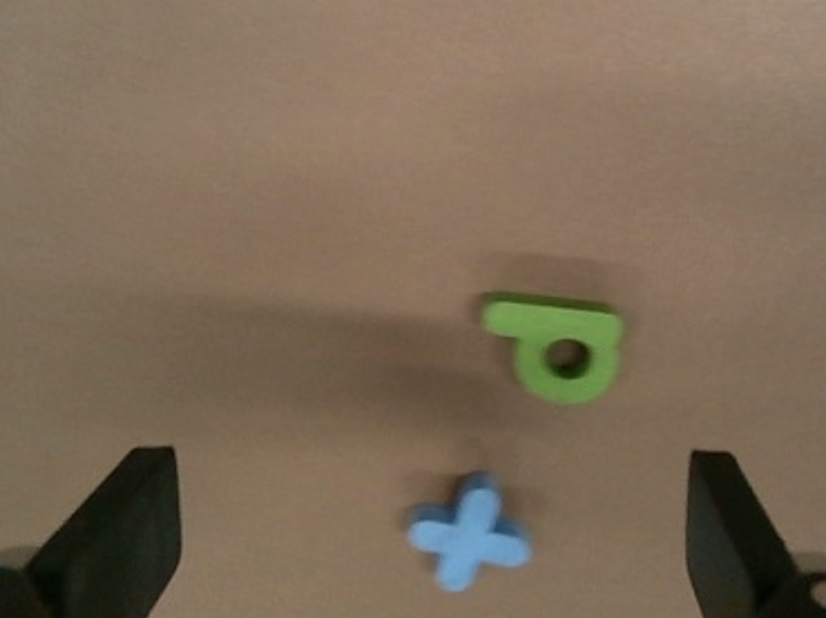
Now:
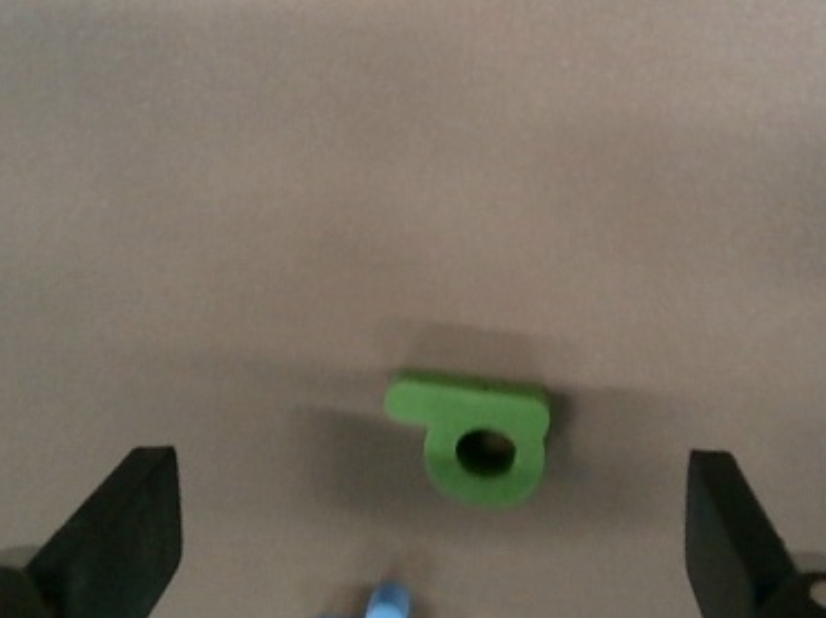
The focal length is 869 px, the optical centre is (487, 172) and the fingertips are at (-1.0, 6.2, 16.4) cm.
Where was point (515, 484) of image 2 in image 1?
[593, 381]
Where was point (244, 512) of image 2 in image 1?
[336, 419]
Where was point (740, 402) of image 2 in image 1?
[778, 312]
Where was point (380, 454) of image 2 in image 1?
[471, 362]
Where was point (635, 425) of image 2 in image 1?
[694, 331]
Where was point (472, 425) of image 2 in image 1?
[556, 335]
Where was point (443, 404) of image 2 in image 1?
[532, 320]
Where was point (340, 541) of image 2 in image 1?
[434, 437]
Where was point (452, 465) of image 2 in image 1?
[539, 368]
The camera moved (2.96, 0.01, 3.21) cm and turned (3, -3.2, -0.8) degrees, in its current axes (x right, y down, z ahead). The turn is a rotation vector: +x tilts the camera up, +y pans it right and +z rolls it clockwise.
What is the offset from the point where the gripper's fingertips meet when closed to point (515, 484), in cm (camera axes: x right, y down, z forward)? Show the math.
In image 1: (593, 381)
Lens distortion: small
With the camera's turn undone = (593, 381) rotated by (-3, 3.2, 0.8) degrees = (641, 434)
Shift in x = 641 - 515 = 126 px
Pixels from centre = 641 - 487 = 154 px
Depth = (focal length · move right - pixels from centre · move ahead) / shift = (869 · 2.96 - 154 · 3.21) / 126 = (2572.24 - 494.34) / 126 = 2077.9 / 126 = 16.5 cm
Right of the camera = (x - centre x) · depth / focal length = (515 - 487) · 16.5 / 869 = 0.5 cm
Down from the camera = (y - centre y) · depth / focal length = (484 - 172) · 16.5 / 869 = 5.9 cm
Offset = (right, down, depth) - fingertips = (0.5, 5.9, 16.5) - (-1.0, 6.2, 16.4) = (1.5, -0.3, 0.1) cm
Between the fingers? yes
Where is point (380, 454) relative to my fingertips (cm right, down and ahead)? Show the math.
In image 1: (471, 362)
Lens distortion: small
With the camera's turn undone = (471, 362) rotated by (-3, 3.2, 0.8) degrees = (517, 410)
Shift in x = 517 - 380 = 137 px
Pixels from centre = 517 - 487 = 30 px
Depth = (focal length · move right - pixels from centre · move ahead) / shift = (869 · 2.96 - 30 · 3.21) / 137 = (2572.24 - 96.3) / 137 = 2475.94 / 137 = 18.1 cm
Right of the camera = (x - centre x) · depth / focal length = (380 - 487) · 18.1 / 869 = -2.2 cm
Down from the camera = (y - centre y) · depth / focal length = (454 - 172) · 18.1 / 869 = 5.9 cm
Offset = (right, down, depth) - fingertips = (-2.2, 5.9, 18.1) - (-1.0, 6.2, 16.4) = (-1.2, -0.3, 1.7) cm
Between the fingers? no
